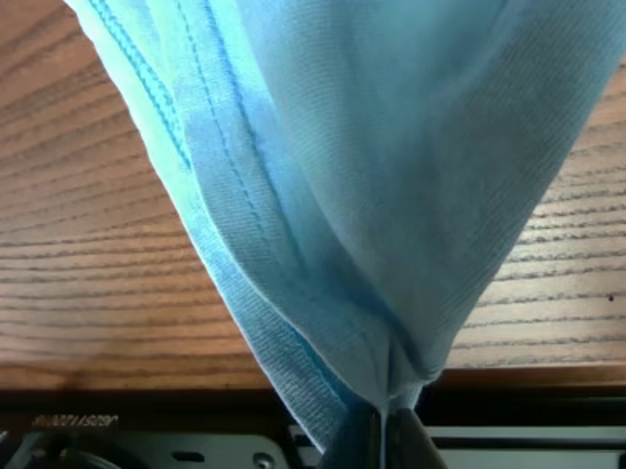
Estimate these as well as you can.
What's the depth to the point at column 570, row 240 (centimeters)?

15.8 centimeters.

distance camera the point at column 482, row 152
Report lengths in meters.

0.137 meters.

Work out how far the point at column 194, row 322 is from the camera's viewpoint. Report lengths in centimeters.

22.7 centimeters.

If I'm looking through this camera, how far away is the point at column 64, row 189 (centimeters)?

21.0 centimeters.

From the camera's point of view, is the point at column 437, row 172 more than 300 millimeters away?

Nope.

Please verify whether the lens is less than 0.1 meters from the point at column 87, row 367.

Nope.

